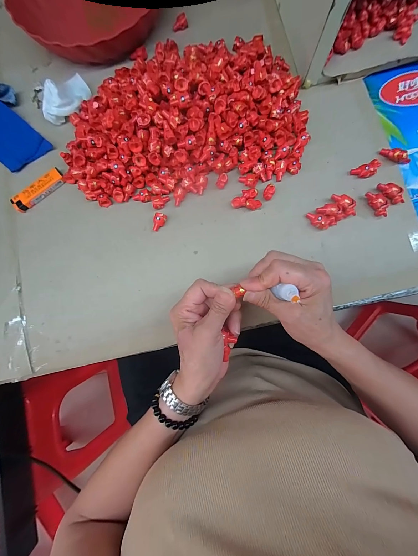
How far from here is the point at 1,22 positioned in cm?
38.9

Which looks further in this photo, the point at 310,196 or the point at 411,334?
the point at 411,334

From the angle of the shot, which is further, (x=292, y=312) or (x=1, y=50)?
(x=1, y=50)

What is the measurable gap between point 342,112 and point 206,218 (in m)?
0.25

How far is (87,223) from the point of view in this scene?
0.33m

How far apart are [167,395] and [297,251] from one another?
239 mm

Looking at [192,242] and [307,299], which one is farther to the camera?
[192,242]

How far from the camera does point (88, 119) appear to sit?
33.3cm

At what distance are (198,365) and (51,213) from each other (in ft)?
0.99

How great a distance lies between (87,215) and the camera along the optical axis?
0.33 m

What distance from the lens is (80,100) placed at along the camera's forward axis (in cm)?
35.0

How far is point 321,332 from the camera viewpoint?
0.740ft

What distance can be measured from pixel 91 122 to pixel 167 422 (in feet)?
1.35

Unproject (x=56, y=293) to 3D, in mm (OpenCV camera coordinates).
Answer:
(-214, 22, 317)

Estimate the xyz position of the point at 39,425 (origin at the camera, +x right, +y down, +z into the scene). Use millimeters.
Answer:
(-427, 373, 569)

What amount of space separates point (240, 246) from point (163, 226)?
0.364ft

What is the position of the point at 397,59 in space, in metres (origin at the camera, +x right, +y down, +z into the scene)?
(0.267, -0.310, 0.321)

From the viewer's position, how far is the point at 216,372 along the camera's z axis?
0.792ft

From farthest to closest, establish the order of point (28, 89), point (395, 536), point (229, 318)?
point (28, 89)
point (229, 318)
point (395, 536)

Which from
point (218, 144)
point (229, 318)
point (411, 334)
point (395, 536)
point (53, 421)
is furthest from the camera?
point (411, 334)

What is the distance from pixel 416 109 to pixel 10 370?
2.221 feet

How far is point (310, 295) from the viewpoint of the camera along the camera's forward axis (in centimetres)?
21.4

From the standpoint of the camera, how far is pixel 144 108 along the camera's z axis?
0.29 m
